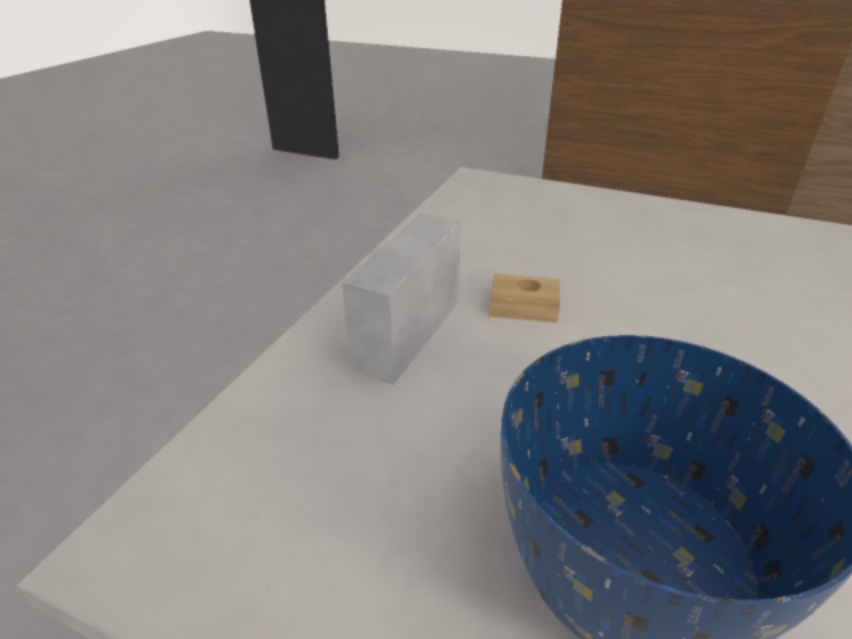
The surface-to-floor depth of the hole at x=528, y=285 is 1.4 cm.
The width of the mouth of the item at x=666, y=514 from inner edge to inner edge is 20.4 cm.
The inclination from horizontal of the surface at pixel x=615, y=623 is 80°.
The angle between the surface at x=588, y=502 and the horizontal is 0°.
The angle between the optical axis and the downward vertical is 55°.
